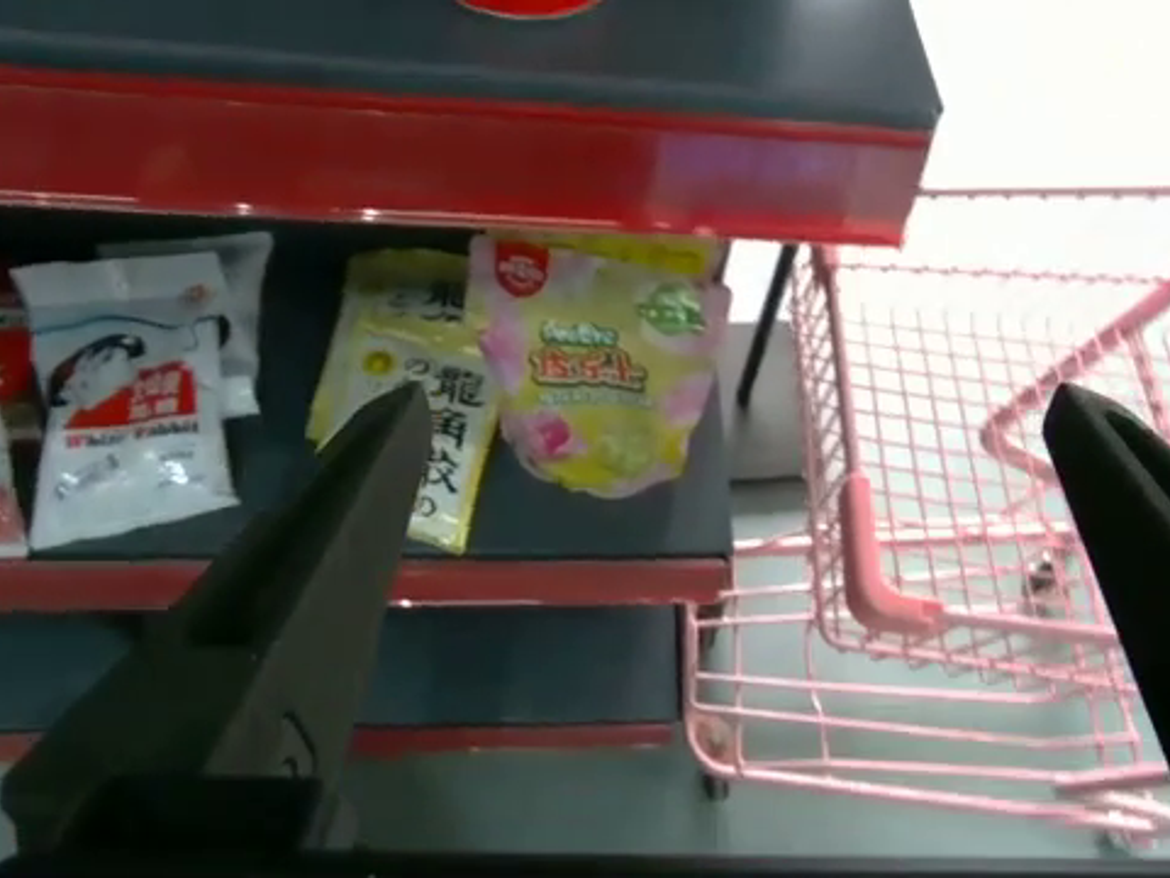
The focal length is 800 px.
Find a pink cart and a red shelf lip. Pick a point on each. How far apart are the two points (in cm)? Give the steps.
Pink cart: at (985, 715), depth ≈ 108.0 cm
Red shelf lip: at (54, 137), depth ≈ 23.8 cm
Gap across the image ≈ 77.5 cm
Depth gap = 108.0 − 23.8 = 84.2 cm
Distance = √(gap across the image² + depth gap²) = √(77.5² + 84.2²) = 114.4 cm
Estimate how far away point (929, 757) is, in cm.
103.8
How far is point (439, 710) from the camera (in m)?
0.939
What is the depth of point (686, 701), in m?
0.959
